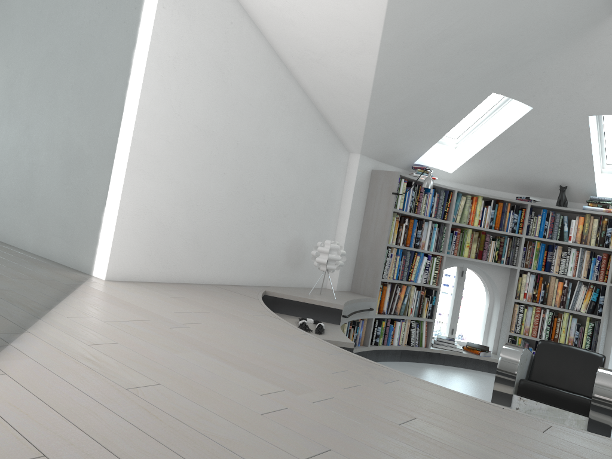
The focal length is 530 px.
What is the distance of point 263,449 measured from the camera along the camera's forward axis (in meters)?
1.41

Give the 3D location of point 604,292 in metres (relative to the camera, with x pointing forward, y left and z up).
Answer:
(5.88, -3.31, -0.88)

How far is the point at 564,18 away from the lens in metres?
4.38

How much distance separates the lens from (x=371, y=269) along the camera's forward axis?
18.6 feet

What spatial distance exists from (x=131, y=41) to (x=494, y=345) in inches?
210

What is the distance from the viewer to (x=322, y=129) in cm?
529

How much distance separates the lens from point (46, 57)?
15.3ft

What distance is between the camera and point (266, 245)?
4861 mm

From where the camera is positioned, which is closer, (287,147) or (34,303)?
(34,303)

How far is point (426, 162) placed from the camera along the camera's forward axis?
621 centimetres

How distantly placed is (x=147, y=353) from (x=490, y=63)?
12.9 ft

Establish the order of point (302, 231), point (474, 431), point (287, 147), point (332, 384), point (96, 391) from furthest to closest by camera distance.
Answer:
point (302, 231), point (287, 147), point (332, 384), point (474, 431), point (96, 391)

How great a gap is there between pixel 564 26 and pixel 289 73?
93.8 inches

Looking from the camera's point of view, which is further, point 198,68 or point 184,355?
point 198,68

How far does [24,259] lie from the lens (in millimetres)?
3953

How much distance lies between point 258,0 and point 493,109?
304cm

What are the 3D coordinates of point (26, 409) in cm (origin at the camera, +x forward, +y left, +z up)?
(139, 73, -51)

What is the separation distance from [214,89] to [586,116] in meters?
3.77

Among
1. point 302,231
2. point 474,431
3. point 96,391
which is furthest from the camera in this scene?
point 302,231

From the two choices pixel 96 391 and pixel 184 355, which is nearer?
pixel 96 391

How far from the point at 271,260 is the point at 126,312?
2.26 meters

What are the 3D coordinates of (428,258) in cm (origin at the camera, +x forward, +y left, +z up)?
(607, -140, -51)

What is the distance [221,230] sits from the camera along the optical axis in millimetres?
4415
